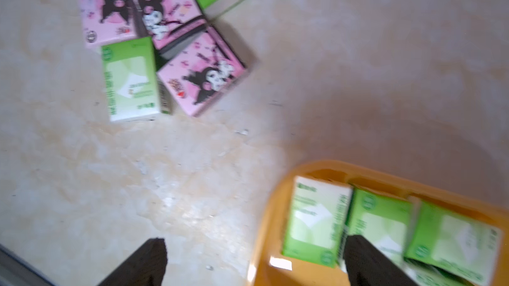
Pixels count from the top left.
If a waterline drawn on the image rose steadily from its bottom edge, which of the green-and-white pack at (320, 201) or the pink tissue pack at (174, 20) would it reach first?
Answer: The green-and-white pack.
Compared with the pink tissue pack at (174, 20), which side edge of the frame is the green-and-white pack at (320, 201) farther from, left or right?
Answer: Left.
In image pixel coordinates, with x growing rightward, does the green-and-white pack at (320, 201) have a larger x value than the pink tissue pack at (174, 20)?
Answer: Yes.
